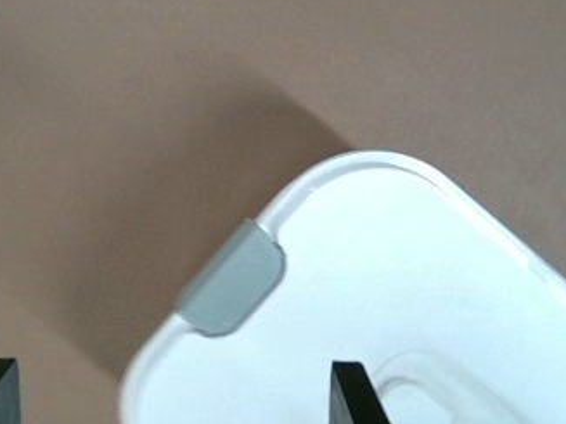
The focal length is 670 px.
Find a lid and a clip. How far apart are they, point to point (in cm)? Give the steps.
Lid: at (487, 303), depth ≈ 36.7 cm
Clip: at (234, 277), depth ≈ 35.4 cm
Gap in the image plane ≈ 14.0 cm
Depth gap = 36.7 - 35.4 = 1.3 cm
Straight-line distance = √(gap in the image plane² + depth gap²) = √(14.0² + 1.3²) = 14.1 cm
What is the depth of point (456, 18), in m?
0.488
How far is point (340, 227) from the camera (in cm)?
35.6
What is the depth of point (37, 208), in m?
0.514
